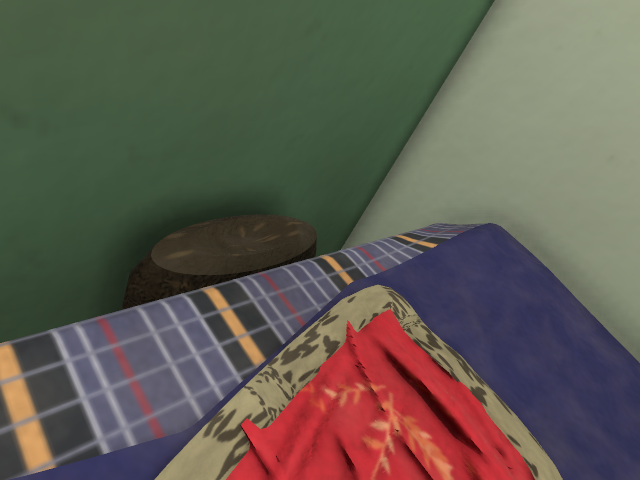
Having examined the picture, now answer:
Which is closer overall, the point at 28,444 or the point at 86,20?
the point at 28,444

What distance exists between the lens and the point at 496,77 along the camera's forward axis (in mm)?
612

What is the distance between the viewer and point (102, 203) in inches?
16.71

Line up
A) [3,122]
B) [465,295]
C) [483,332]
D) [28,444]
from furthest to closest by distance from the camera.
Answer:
[465,295], [483,332], [3,122], [28,444]

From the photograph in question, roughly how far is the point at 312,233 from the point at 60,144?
0.312 m

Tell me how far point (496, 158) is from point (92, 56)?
1.762 feet

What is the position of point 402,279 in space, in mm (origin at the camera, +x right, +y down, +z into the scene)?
(99, 48, 505)

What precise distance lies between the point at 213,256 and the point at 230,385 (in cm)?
17.1

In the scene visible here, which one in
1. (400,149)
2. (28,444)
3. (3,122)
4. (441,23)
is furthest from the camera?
(400,149)

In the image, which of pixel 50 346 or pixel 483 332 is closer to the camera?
pixel 50 346

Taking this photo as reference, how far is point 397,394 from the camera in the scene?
14.40 inches

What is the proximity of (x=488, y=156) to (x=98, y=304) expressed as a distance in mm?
584

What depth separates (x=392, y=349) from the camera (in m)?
0.396

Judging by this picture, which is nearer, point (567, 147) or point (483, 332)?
point (483, 332)

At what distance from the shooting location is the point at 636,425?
0.453m

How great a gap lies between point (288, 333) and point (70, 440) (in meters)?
0.180

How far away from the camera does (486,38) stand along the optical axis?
61.3 centimetres

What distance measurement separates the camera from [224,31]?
0.376m

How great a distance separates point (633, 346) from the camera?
1.801 feet

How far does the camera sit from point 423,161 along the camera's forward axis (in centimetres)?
71.5

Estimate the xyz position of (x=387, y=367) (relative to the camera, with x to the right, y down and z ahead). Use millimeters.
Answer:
(63, 119, 391)

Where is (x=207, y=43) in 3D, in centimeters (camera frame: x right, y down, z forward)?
(-10.0, -17.5, 37.4)

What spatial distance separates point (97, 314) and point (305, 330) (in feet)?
1.046
